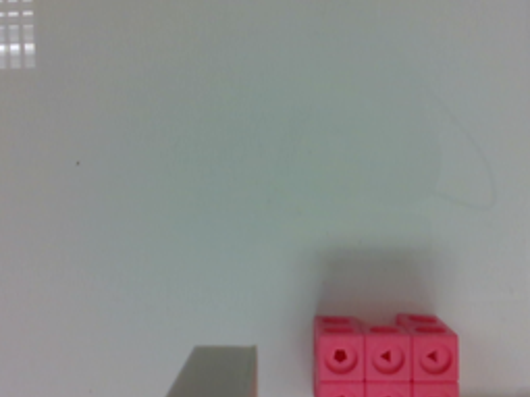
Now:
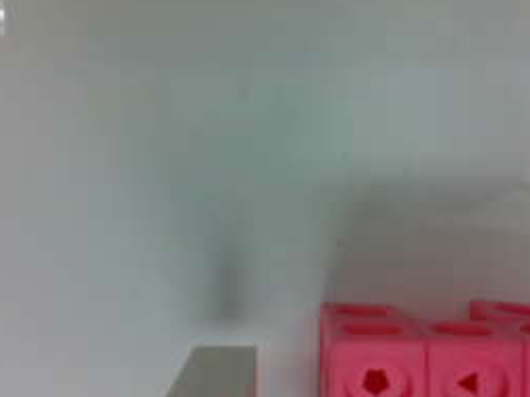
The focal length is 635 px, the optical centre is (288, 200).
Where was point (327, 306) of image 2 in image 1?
[317, 317]
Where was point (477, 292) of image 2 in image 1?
[400, 308]
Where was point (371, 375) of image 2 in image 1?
[337, 352]
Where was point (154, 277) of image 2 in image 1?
[222, 302]
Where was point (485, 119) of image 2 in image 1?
[403, 214]
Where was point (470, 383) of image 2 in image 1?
[387, 356]
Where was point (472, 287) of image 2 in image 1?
[397, 306]
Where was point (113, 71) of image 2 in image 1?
[200, 190]
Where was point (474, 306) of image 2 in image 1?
[398, 316]
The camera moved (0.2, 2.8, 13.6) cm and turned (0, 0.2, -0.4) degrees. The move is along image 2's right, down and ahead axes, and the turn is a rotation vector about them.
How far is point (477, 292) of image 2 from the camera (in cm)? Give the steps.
Same point in image 1: (400, 308)
Lens distortion: small
Corrected for the turn = (400, 308) rotated by (0, -0.2, 0.4) degrees = (397, 309)
Shift in x = 397 - 477 = -80 px
Pixels from centre = 397 - 288 = 109 px
Depth = (focal length * move right - pixels from centre * move ahead) / shift = (635 * 0.2 - 109 * 13.6) / (-80) = (127 - 1482.4) / (-80) = -1355.4 / (-80) = 16.9 cm
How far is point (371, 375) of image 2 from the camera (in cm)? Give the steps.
Same point in image 1: (337, 352)
Lens distortion: small
Corrected for the turn = (337, 352) rotated by (0, -0.2, 0.4) degrees = (334, 352)
Shift in x = 334 - 371 = -37 px
Pixels from centre = 334 - 288 = 46 px
Depth = (focal length * move right - pixels from centre * move ahead) / shift = (635 * 0.2 - 46 * 13.6) / (-37) = (127 - 625.6) / (-37) = -498.6 / (-37) = 13.5 cm
